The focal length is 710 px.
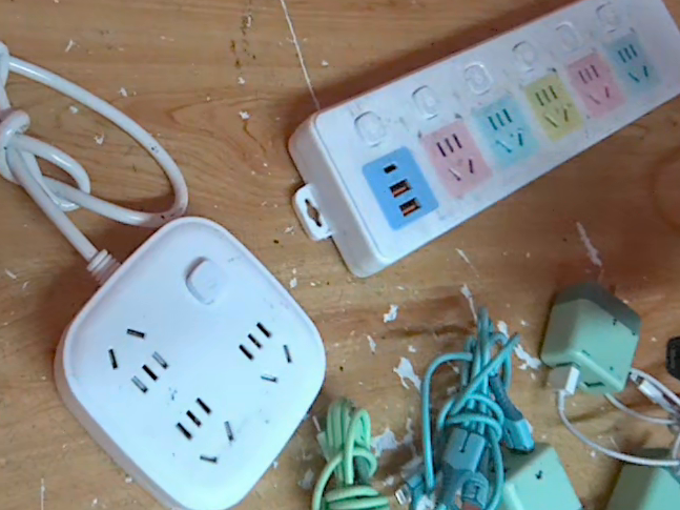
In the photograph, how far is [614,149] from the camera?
1.663 ft

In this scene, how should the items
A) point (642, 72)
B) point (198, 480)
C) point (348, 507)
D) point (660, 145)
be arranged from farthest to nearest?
point (660, 145)
point (642, 72)
point (348, 507)
point (198, 480)

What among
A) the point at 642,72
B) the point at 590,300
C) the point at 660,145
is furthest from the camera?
the point at 660,145

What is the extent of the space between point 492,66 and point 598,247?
129mm

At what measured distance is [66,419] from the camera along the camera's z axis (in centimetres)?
28.3

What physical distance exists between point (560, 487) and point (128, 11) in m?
0.308

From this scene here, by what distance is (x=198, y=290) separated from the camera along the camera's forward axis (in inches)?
11.59

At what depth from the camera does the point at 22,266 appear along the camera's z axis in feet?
0.949

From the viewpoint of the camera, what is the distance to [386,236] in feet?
1.167

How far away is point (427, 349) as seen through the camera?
0.388m

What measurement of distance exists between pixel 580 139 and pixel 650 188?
0.095 meters

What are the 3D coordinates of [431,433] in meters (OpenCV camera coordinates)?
(0.042, 0.084, 0.370)

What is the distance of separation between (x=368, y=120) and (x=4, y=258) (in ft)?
0.618

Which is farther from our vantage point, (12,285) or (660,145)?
(660,145)

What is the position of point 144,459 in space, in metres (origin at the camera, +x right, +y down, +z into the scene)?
(-0.077, 0.074, 0.266)

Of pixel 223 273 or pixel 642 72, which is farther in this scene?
pixel 642 72

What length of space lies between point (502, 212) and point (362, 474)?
0.610 ft

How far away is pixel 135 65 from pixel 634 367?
0.333m

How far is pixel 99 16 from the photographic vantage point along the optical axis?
0.341 meters

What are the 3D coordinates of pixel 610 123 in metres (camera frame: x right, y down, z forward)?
(0.155, -0.073, 0.463)

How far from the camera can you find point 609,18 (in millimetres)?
490

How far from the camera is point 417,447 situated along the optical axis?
0.368m
